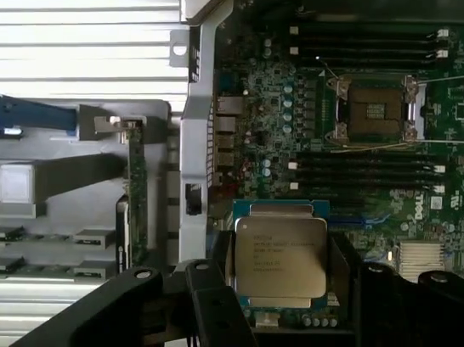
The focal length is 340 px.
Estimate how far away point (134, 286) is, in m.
0.09
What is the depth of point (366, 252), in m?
0.35
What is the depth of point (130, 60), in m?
0.38
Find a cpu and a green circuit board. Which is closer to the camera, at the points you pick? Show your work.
Cpu: pixel (280, 255), depth ≈ 13.5 cm
Green circuit board: pixel (418, 209), depth ≈ 35.2 cm
Compare the depths: 13.5 < 35.2
Closer: cpu
